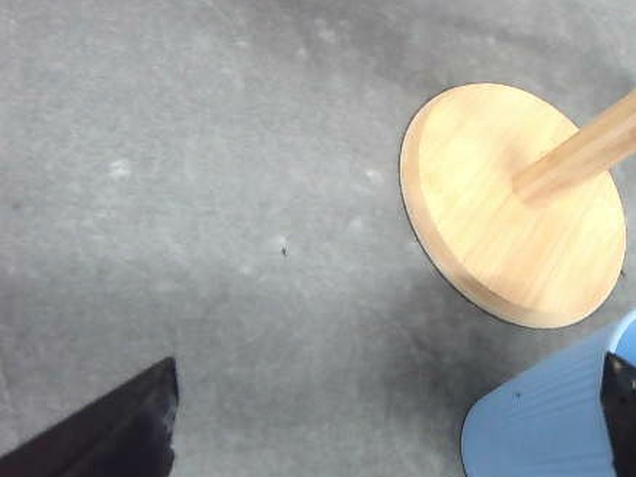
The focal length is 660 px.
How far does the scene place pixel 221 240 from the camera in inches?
12.07

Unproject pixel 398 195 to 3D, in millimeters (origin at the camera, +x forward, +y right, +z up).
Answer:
(353, 43, 23)

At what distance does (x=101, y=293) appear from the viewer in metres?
0.279

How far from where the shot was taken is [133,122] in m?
0.313

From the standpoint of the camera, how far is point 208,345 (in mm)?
286

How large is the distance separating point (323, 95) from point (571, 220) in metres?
0.161

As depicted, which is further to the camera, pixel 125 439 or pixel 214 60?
pixel 214 60

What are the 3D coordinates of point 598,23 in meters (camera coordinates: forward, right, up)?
(0.486, 0.215, 0.165)

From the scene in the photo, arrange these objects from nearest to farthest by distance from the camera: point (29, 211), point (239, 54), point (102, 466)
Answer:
point (102, 466) < point (29, 211) < point (239, 54)

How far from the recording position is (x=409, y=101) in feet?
1.256

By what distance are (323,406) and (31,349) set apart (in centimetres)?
11.7

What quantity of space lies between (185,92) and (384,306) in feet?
0.468

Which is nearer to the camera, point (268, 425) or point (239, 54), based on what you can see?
point (268, 425)

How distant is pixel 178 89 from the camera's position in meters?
0.328

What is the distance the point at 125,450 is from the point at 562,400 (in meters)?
0.173

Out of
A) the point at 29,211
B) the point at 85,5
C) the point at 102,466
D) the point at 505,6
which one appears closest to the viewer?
the point at 102,466

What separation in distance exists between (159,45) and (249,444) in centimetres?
19.4

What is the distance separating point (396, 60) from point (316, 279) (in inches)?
6.10

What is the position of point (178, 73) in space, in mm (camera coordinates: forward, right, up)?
(332, -68, 81)

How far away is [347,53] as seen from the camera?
1.244ft

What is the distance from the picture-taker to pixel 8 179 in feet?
0.930

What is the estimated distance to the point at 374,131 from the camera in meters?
0.364

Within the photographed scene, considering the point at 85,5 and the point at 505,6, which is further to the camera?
the point at 505,6
